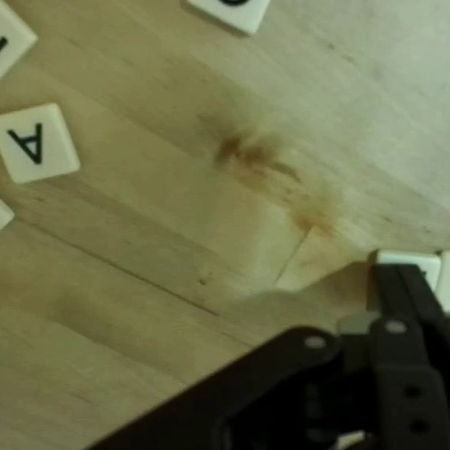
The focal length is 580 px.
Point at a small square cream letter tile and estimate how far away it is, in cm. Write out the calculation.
Position in the image: (430, 264)
Edges: (387, 250), (439, 275)
Apparent span = √((439 - 387)² + (275 - 250)²) = 58 px
Actual span ≈ 1.7 cm
Distance from the camera = focal length × actual span / apparent span = 580 × 1.7 / 58 = 17.0 cm
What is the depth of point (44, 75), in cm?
15.1
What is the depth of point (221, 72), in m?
0.151
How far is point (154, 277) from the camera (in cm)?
17.5
